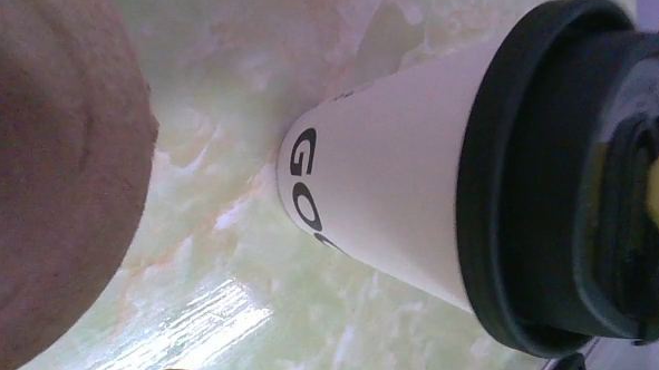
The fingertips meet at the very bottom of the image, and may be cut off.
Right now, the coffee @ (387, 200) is 4.1 cm from the gripper tips.
